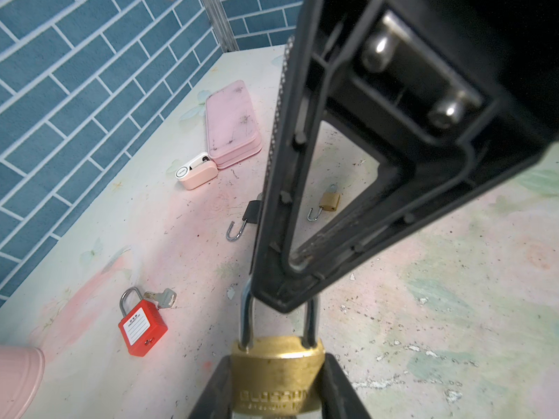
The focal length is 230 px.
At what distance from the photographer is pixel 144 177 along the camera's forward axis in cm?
46.7

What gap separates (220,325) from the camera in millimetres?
251

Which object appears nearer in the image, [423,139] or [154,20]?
[423,139]

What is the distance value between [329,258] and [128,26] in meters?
0.668

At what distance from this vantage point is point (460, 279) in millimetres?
209

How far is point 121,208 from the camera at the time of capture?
17.12 inches

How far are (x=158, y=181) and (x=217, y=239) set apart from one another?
0.208 m

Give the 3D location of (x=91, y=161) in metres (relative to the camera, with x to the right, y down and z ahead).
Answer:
(-0.396, -0.092, 0.496)

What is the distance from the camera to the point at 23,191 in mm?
417

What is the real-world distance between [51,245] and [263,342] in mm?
590

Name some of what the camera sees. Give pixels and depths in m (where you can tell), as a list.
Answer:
- loose key (164, 298): 0.291 m
- black padlock (251, 214): 0.314 m
- little brass padlock (329, 201)

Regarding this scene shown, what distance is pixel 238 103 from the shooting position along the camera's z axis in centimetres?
44.5

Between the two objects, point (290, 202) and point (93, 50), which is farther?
point (93, 50)

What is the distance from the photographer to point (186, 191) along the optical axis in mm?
402

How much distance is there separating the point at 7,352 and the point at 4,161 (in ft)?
0.974

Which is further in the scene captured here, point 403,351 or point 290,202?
point 403,351

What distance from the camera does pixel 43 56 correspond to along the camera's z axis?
1.370ft

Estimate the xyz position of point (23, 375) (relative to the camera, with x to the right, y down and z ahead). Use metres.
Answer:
(-0.314, 0.190, 0.267)
